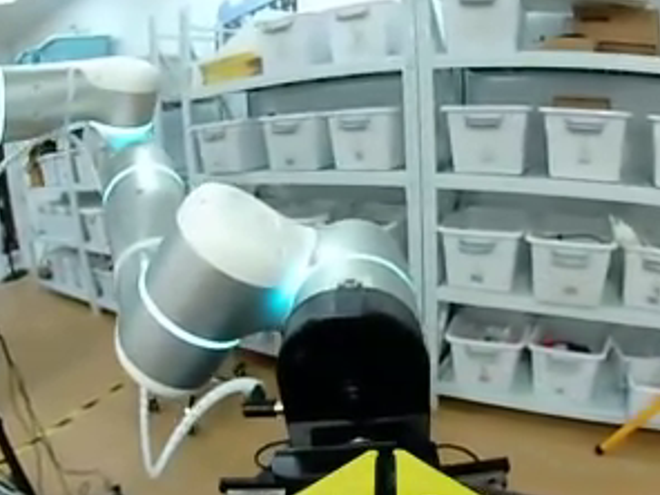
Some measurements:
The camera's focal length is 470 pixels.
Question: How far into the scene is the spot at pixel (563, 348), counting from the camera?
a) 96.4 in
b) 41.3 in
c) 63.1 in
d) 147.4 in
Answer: c

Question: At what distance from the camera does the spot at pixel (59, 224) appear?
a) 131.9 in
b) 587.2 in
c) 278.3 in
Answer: a

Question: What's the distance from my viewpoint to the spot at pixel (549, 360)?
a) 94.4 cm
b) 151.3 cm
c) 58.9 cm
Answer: b

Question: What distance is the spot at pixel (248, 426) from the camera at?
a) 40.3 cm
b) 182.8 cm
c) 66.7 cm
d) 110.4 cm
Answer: b

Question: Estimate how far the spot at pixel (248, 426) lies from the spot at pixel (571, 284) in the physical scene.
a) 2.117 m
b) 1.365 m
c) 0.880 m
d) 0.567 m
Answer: b

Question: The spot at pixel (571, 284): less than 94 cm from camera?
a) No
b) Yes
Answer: a

